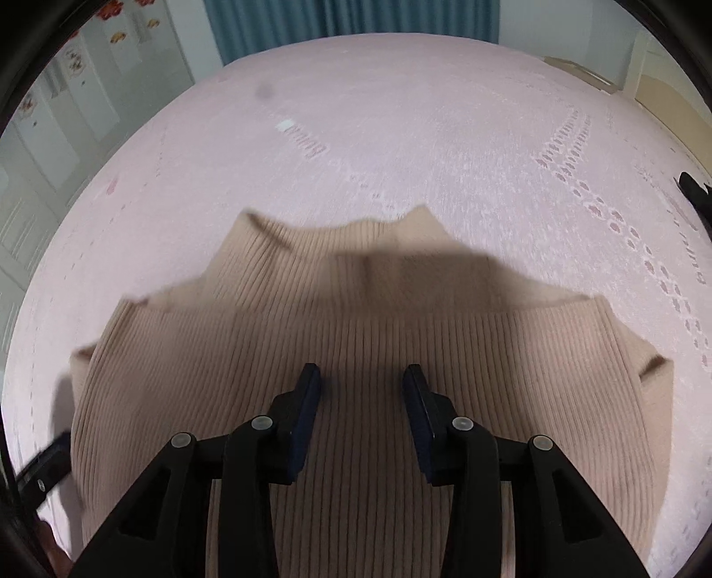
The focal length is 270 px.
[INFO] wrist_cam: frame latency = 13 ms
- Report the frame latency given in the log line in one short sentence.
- The frame latency is 13 ms.
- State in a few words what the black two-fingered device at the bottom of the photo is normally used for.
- Gripping and picking up objects
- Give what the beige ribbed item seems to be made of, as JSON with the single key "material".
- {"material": "knit fabric"}
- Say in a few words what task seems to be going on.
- Folding or handling clothing
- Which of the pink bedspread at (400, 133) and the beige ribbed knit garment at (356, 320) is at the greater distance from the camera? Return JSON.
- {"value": "pink bedspread"}
